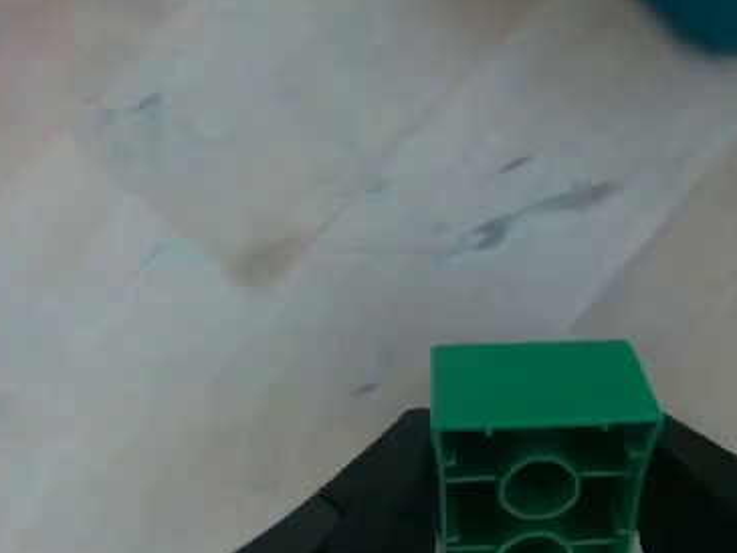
From point column 85, row 95, how far is the small green brick at column 538, row 477?
Options: 59 mm | 103 mm | 34 mm | 19 mm
103 mm
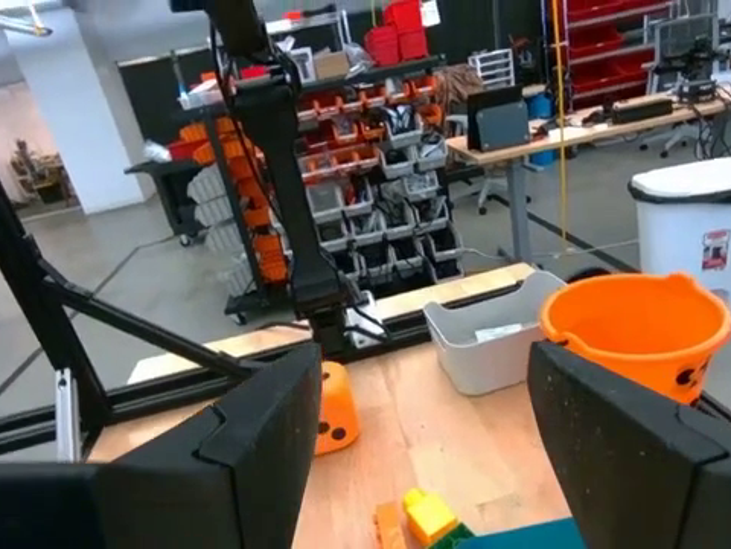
From the orange bucket at column 641, row 330, how far is the white bin at column 497, row 343?
Options: 157 mm | 106 mm
157 mm
